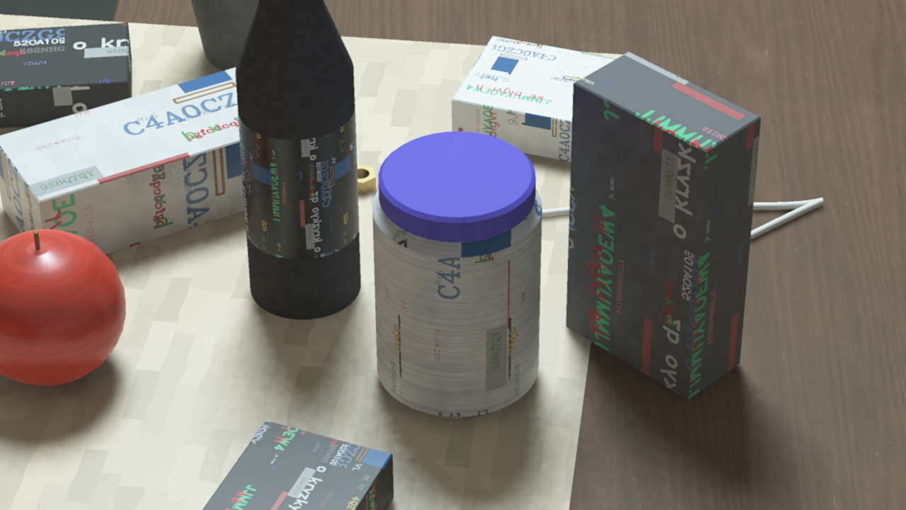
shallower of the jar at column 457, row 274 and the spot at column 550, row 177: the jar at column 457, row 274
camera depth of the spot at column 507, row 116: 1.40 meters
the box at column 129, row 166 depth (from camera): 1.31 meters
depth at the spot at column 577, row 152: 1.21 meters
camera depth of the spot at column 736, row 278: 1.21 meters
